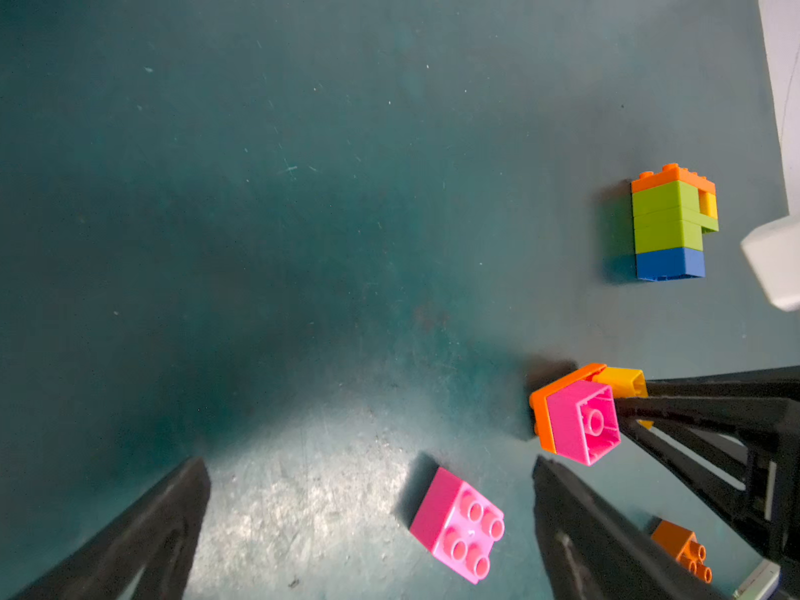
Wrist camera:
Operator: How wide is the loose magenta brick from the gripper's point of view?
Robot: 3.7 centimeters
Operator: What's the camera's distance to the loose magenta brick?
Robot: 14.8 centimeters
